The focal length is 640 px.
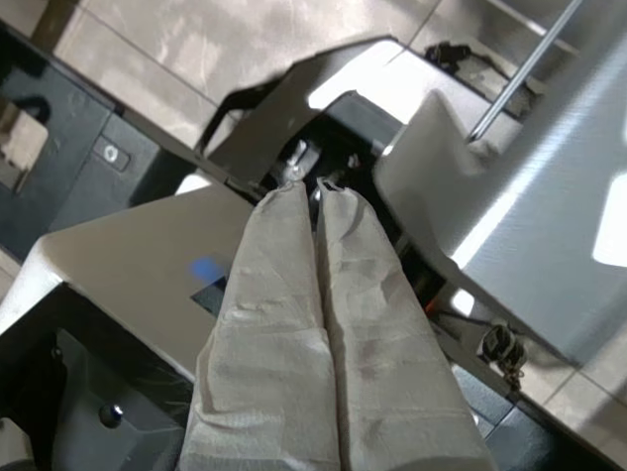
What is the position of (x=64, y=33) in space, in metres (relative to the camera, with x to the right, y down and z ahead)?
(-0.509, -0.413, 1.261)

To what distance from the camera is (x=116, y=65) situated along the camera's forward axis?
49.34 inches

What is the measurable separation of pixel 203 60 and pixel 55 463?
3.566 ft

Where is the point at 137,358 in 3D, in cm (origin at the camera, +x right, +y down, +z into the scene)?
(-5.9, 4.1, 20.7)

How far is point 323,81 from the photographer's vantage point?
963 millimetres

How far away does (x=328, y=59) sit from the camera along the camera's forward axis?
0.953 m

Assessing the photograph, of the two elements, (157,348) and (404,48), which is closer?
(157,348)

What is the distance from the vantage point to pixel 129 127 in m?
0.444

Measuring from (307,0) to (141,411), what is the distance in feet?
3.415

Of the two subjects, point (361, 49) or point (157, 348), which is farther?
point (361, 49)

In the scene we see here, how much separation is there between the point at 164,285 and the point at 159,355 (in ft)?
0.160

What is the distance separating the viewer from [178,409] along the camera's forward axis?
203 millimetres

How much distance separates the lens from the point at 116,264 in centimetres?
24.5

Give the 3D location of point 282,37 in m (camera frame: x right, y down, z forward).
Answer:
(-0.058, -0.357, 1.156)

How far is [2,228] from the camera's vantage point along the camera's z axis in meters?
0.465

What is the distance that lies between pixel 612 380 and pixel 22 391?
3.813 feet

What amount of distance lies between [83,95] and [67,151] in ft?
0.137

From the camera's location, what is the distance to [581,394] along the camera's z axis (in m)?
1.187

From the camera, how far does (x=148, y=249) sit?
27.5 cm

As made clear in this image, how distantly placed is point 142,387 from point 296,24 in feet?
3.393
